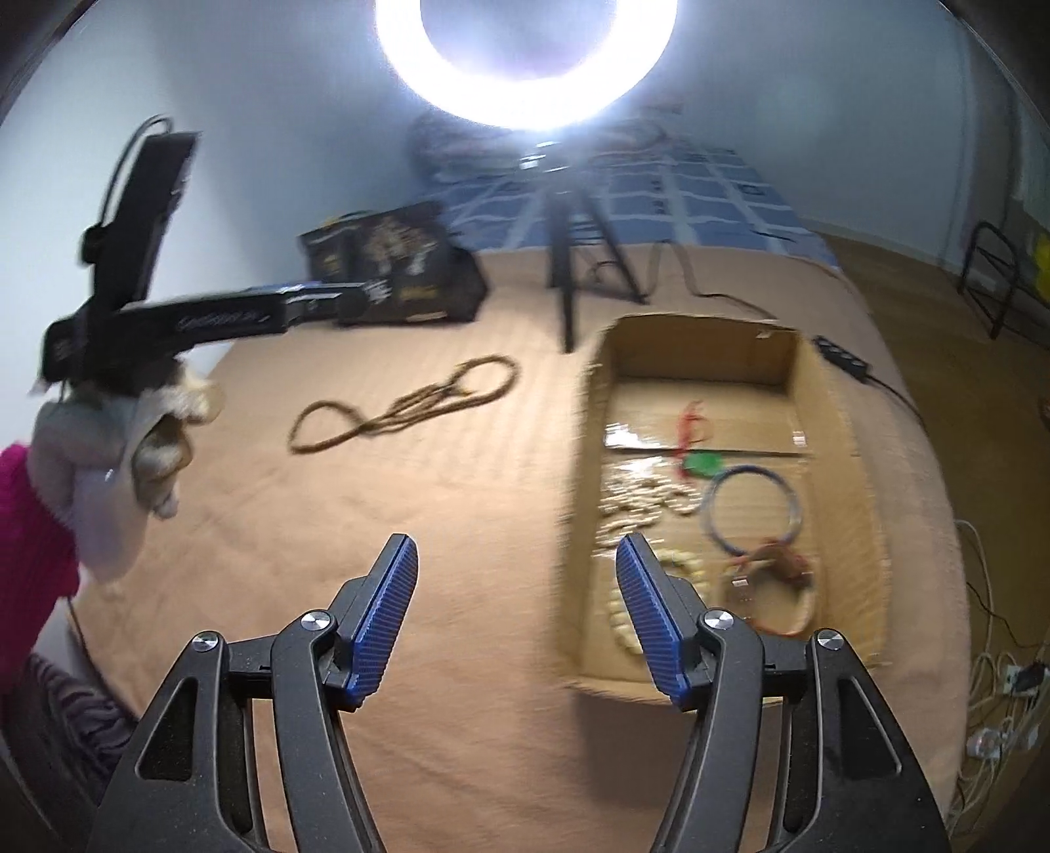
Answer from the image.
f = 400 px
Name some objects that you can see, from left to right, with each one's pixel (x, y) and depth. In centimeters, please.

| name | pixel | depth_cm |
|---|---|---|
| black bag | [416, 273] | 42.5 |
| brown braided cord | [432, 400] | 37.0 |
| black tripod | [562, 192] | 32.2 |
| white bead necklace | [640, 500] | 25.7 |
| blue patterned blanket | [676, 190] | 70.2 |
| cream beaded bracelet | [688, 565] | 21.7 |
| green pendant | [705, 464] | 26.3 |
| brown strap wristwatch | [747, 576] | 20.6 |
| cardboard box | [768, 397] | 28.8 |
| blue bangle | [795, 517] | 22.2 |
| black power strip | [856, 367] | 28.1 |

